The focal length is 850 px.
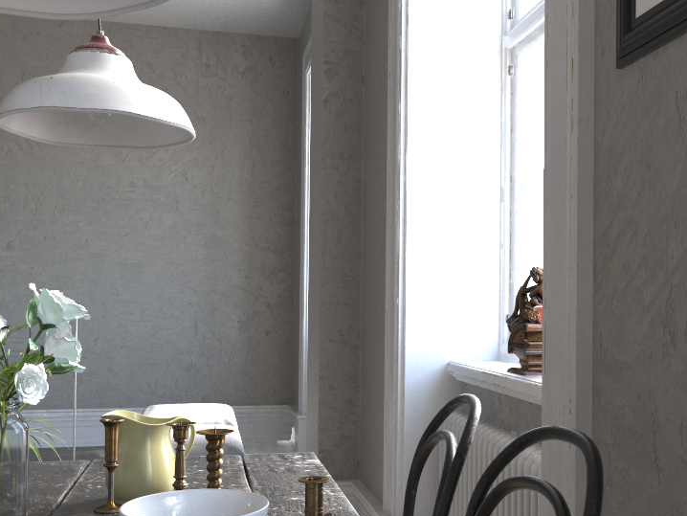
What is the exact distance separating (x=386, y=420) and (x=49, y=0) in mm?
2437

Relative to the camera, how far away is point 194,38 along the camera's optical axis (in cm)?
700

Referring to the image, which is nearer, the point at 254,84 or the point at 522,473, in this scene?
the point at 522,473

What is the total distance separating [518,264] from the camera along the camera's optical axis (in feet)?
10.2

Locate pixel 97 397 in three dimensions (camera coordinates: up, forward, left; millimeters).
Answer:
(-1084, 6737, 1895)

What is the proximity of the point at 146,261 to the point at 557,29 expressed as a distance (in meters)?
5.52

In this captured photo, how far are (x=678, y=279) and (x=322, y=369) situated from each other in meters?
2.80

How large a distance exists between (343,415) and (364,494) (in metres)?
0.45

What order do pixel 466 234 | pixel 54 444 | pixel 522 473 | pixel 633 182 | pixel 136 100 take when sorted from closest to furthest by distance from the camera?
pixel 633 182, pixel 136 100, pixel 522 473, pixel 466 234, pixel 54 444

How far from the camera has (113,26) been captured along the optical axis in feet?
22.7

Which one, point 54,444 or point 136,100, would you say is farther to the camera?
point 54,444

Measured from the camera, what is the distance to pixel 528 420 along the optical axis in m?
2.46

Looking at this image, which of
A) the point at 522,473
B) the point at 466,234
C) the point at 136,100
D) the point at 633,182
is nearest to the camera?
the point at 633,182

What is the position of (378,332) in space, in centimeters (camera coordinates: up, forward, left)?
(-32, 361, -15)

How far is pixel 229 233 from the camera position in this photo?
696cm

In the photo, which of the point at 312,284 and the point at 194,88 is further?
the point at 194,88

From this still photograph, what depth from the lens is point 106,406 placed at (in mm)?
6744

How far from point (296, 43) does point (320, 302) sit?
372cm

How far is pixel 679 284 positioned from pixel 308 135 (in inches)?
201

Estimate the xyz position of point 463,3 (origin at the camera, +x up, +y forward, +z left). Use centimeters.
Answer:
(96, 321, -45)

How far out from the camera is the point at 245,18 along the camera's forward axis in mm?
6701

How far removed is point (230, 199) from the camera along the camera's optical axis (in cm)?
698

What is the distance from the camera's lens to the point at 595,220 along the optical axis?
62.1 inches
